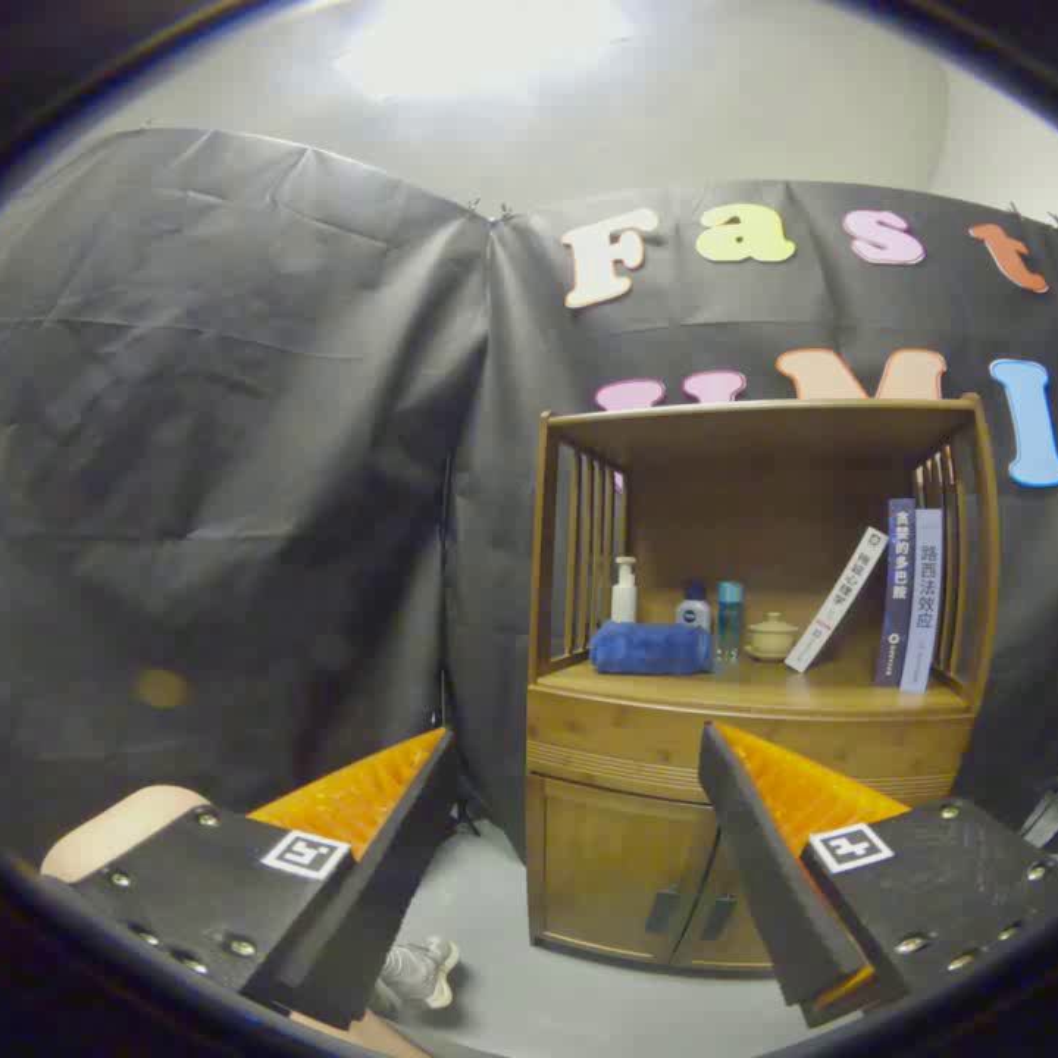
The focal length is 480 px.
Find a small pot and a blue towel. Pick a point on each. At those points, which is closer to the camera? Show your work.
Small pot: pixel (773, 634), depth ≈ 71.1 cm
Blue towel: pixel (637, 648), depth ≈ 63.8 cm
Depths: 63.8 < 71.1
Closer to the camera: blue towel
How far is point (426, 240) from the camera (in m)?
0.929
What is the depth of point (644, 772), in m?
0.527
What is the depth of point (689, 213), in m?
0.962
